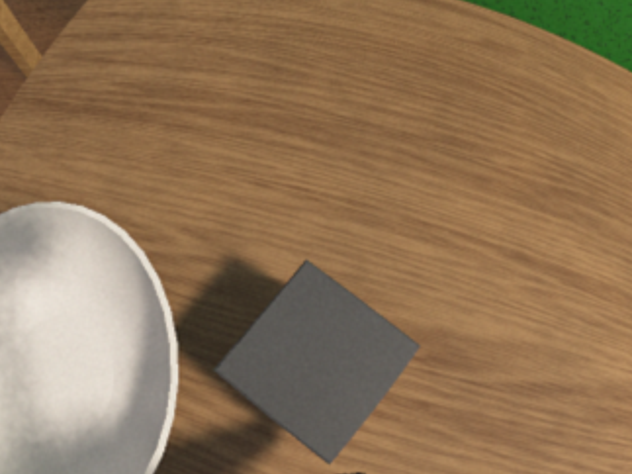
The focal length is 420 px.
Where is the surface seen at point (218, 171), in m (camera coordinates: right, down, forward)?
(-0.059, -0.041, 0.250)

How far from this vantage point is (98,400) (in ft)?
0.62

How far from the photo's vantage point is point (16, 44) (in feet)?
3.59

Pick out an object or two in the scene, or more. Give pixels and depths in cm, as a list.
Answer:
- bowl (44, 375): 19.4 cm
- cube (317, 361): 15.2 cm

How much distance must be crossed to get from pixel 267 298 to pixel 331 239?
4.9 centimetres

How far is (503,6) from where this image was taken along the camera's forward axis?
475 mm

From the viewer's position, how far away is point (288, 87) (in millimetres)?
278

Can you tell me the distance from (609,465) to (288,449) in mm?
197

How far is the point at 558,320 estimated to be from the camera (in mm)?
219

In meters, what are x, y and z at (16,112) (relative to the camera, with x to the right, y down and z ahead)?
(-0.242, -0.113, 0.276)

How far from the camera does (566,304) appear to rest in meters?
0.22

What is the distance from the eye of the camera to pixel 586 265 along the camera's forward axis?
23.3cm

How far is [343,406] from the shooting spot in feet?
0.48

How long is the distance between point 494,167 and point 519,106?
0.219ft
